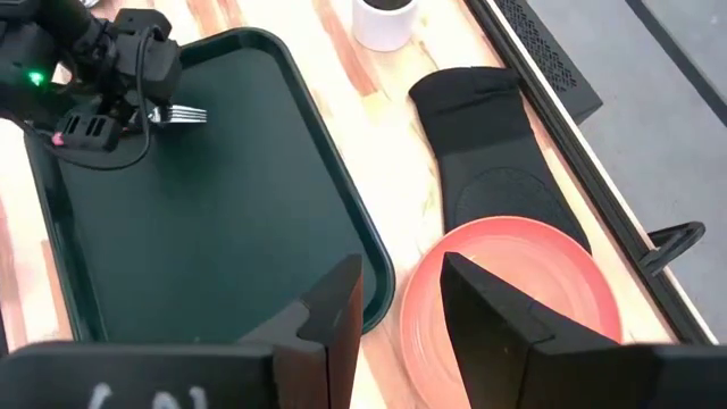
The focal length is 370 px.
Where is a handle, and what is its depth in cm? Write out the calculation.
Location: (675, 239)
Edge pixels: (659, 229), (680, 254)
Span in pixels = √((680 − 659)² + (254 − 229)²) = 33 px
True span ≈ 4.0 cm
Distance = focal length × true span ÷ span in pixels = 370 × 4.0 ÷ 33 = 44.8 cm
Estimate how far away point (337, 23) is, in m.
0.555
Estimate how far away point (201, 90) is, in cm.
51.3
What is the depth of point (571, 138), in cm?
50.0
